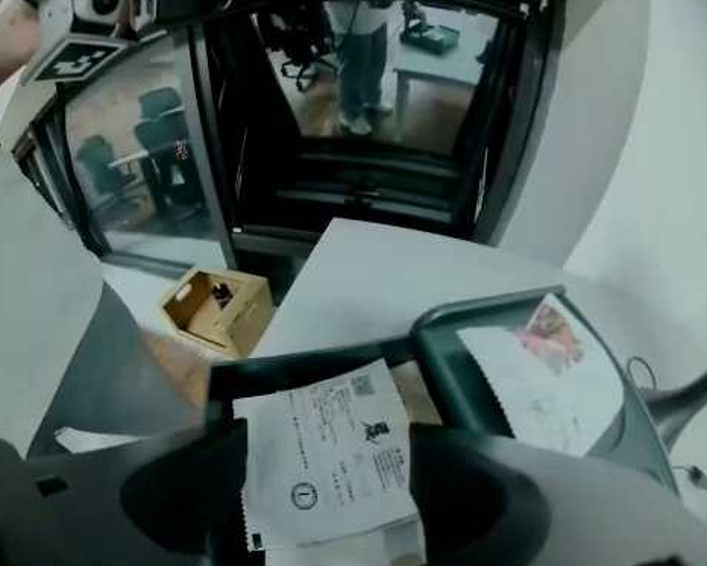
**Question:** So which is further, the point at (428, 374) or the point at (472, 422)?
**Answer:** the point at (428, 374)

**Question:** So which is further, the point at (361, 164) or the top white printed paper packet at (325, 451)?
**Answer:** the point at (361, 164)

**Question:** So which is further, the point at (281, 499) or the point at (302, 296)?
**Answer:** the point at (302, 296)

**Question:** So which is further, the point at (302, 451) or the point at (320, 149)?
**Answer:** the point at (320, 149)

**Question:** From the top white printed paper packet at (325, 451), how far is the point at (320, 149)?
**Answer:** roughly 131.8 centimeters

